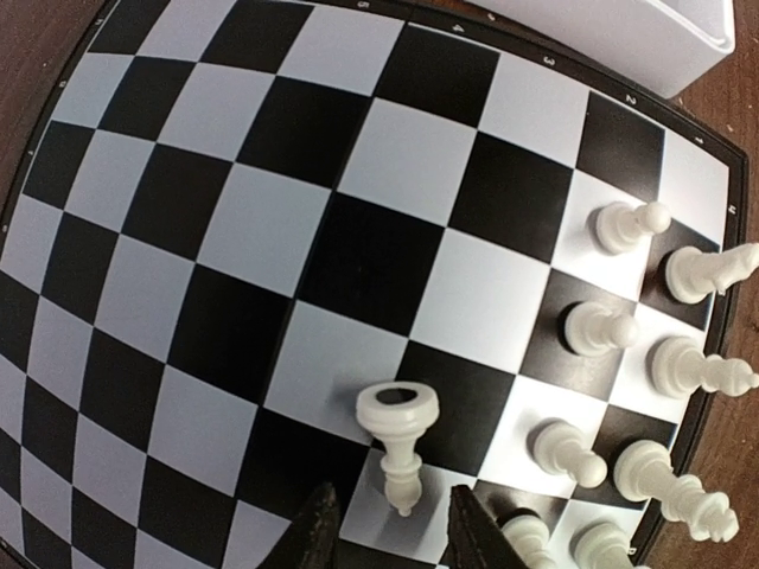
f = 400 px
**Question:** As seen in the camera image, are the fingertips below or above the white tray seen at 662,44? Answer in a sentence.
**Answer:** In the camera image, the fingertips are below the white tray seen at 662,44.

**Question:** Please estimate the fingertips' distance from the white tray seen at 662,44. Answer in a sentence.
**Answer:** Distance from the claw tips to the white tray seen at 662,44 is estimated at 16.8 cm.

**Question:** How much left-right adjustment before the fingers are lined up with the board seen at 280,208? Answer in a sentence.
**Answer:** Measured left/right from the fingertips, the board seen at 280,208 sits 3.2 cm to the left.

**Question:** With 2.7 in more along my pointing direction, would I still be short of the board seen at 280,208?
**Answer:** no

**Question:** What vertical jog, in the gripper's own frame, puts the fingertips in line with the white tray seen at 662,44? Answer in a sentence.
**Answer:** In the end effector's frame, the vertical correction needed to align with the white tray seen at 662,44 is 12.6 cm up.

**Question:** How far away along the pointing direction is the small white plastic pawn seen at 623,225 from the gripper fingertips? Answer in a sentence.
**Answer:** The small white plastic pawn seen at 623,225 lies ahead of the gripper tips, along the gripper axis, by 3.4 cm.

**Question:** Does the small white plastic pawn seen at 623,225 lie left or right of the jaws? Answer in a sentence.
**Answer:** The lateral correction needed for the small white plastic pawn seen at 623,225 is to the right.

